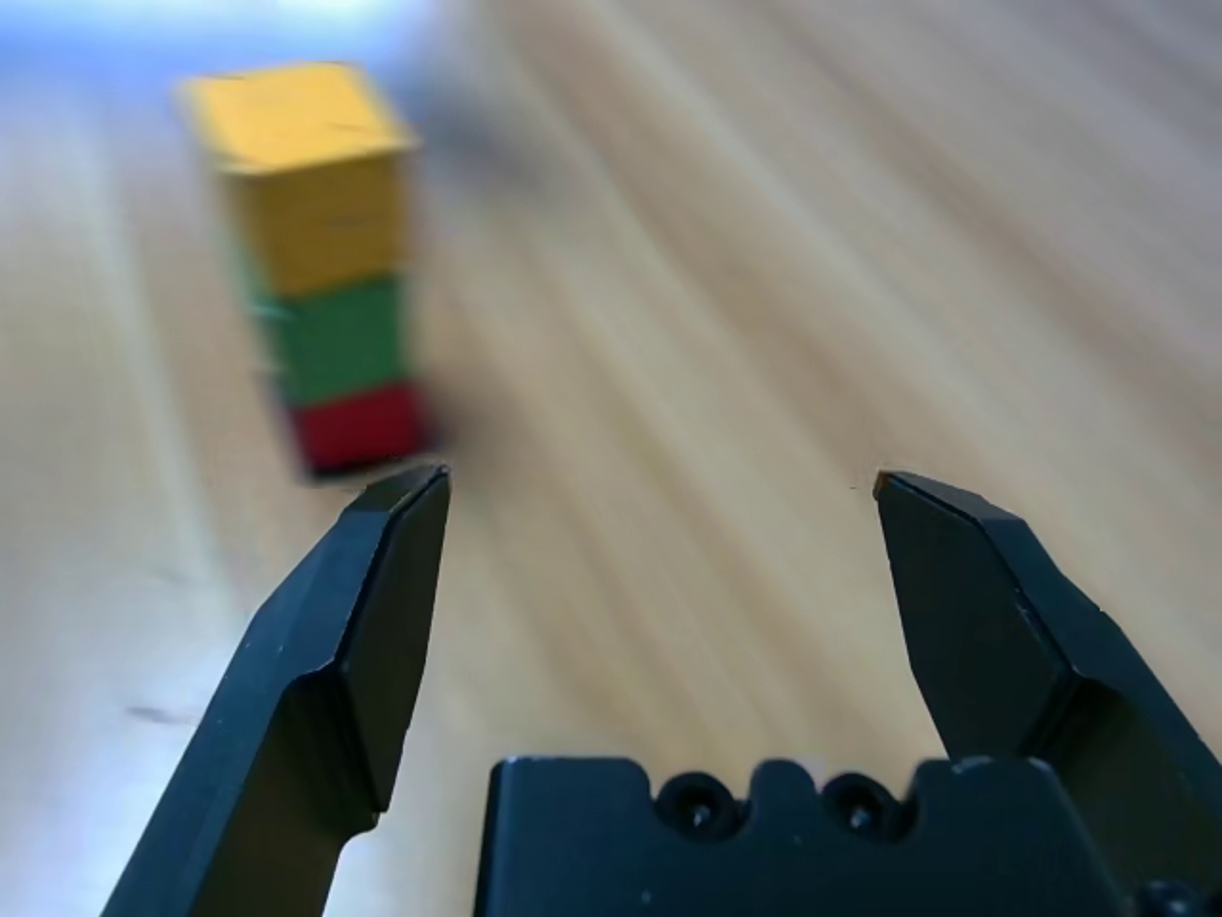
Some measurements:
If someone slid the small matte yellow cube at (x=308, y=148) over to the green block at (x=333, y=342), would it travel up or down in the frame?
down
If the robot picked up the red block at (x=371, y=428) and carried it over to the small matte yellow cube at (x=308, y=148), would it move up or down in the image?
up
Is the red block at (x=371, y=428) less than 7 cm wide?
yep
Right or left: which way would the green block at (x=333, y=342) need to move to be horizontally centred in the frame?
right
